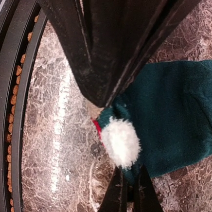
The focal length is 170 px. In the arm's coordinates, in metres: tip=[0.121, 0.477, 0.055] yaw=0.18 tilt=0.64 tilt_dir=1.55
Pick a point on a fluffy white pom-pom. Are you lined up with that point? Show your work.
Fluffy white pom-pom: pixel (120, 141)
Going straight down, the gripper lands at: (122, 156)
Error right in the image: about -0.006 m
Error up in the image: about 0.018 m
Image right, in the arm's axes = (cos(yaw), sin(yaw)) = (cos(0.18), sin(0.18)) = (0.984, 0.179)
Image up, in the arm's axes = (-sin(yaw), cos(yaw)) = (-0.179, 0.984)
Move = error right * image right + error up * image up = -0.006 * (0.984, 0.179) + 0.018 * (-0.179, 0.984) = (-0.009, 0.017) m
Goal = tip + move = (0.121, 0.477) + (-0.009, 0.017) = (0.112, 0.494) m
Distance to move = sqrt((-0.009)^2 + 0.017^2) = 0.019 m
Lined up (within 0.02 m)? 0.019 < 0.02, so yes
